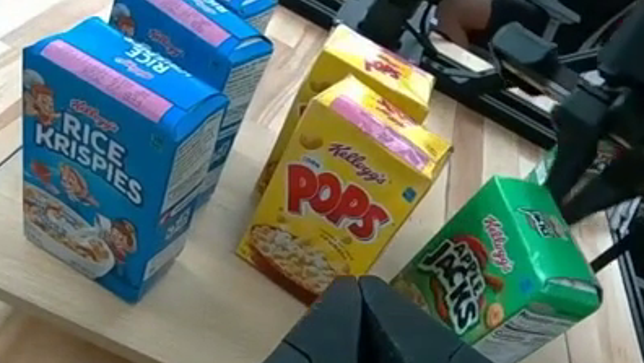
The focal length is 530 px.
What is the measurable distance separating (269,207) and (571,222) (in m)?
0.175

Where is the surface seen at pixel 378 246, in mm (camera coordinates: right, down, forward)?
(30, 35, 280)

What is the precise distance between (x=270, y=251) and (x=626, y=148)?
0.204 meters

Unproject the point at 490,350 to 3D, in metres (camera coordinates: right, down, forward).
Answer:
(0.083, 0.084, 0.257)

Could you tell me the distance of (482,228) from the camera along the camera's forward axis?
0.274m

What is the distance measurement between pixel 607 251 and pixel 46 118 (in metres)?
0.398

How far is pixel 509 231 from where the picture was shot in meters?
0.254

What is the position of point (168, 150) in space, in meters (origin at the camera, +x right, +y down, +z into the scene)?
(-0.060, -0.012, 0.206)

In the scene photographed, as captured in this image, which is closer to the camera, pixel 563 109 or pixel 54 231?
pixel 54 231

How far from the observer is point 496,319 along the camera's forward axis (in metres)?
0.244

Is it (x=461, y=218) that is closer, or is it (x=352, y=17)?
(x=461, y=218)

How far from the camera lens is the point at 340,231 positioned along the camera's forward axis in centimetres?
28.6

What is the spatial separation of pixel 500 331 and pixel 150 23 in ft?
0.735

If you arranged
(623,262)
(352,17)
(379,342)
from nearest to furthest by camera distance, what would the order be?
(379,342), (623,262), (352,17)

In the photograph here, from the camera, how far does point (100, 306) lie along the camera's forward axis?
268 millimetres

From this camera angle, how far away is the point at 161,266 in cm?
27.8

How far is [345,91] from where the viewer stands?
26.9 centimetres

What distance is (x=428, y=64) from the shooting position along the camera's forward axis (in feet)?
2.363

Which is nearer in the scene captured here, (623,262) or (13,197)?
(13,197)

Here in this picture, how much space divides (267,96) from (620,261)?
0.441 metres

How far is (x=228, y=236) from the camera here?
13.22 inches

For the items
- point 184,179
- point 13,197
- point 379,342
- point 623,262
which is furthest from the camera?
point 623,262

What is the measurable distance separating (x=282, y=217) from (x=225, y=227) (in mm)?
62
